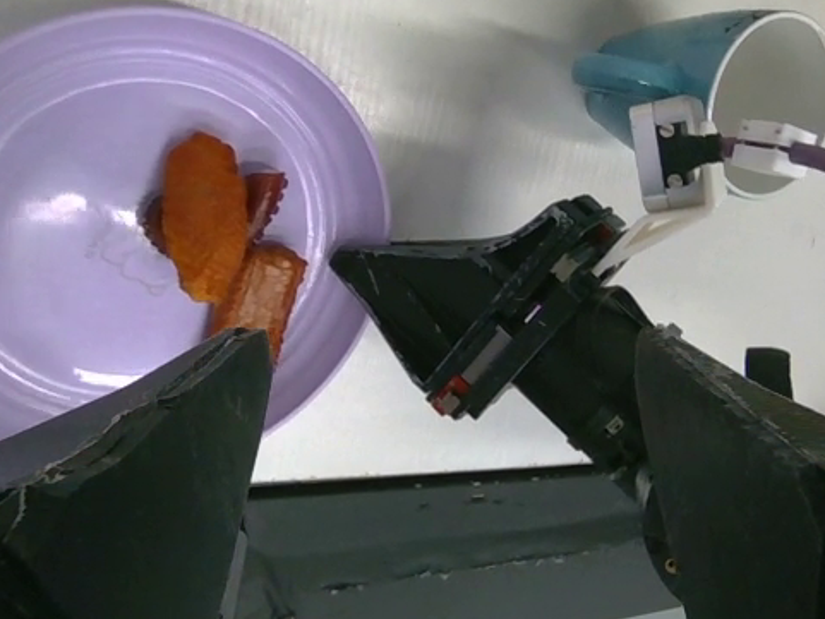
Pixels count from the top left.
Pushing the mug from its right side in the image, would it travel toward the middle or the edge of the photo?
the middle
Do you agree or disagree: the gripper isn't to the right of the mug in the wrist camera image.
agree
